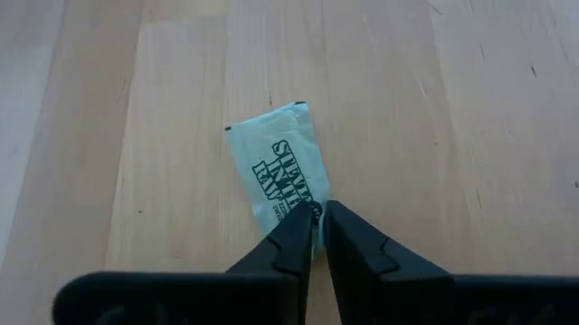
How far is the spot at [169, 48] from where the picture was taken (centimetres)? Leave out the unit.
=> 12.5
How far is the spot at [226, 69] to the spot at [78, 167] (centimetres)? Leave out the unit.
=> 7.3
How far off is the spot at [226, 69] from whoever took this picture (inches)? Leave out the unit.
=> 4.6
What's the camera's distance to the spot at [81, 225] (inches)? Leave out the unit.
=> 4.4
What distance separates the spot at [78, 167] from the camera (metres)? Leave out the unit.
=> 0.119
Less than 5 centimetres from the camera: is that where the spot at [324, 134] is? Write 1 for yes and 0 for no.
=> 0
